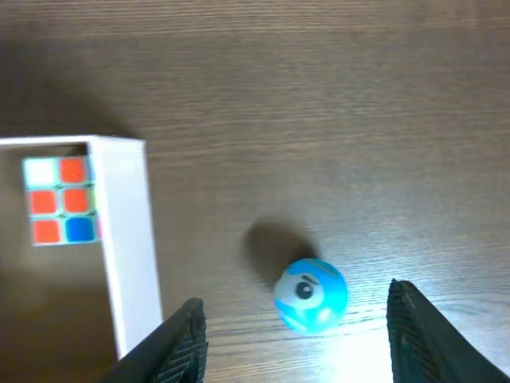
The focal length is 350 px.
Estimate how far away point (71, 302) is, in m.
0.279
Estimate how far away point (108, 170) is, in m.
0.188
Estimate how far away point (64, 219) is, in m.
0.218
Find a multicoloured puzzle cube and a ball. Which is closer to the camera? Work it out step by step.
Multicoloured puzzle cube: at (58, 176), depth ≈ 21.5 cm
Ball: at (310, 287), depth ≈ 25.3 cm
Compare the depths: 21.5 < 25.3
Closer: multicoloured puzzle cube
